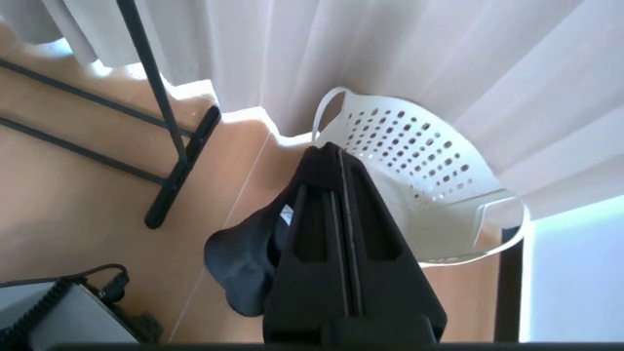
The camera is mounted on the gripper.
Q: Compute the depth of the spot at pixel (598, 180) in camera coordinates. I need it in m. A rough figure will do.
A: 0.71 m
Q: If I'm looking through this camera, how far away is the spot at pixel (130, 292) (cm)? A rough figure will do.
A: 79 cm
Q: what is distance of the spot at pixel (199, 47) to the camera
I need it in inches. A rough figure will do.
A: 35 in
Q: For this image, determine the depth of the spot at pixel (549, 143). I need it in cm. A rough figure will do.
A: 68 cm
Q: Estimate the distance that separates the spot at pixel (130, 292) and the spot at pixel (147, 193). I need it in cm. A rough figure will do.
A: 26 cm
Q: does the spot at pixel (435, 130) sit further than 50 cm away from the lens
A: yes
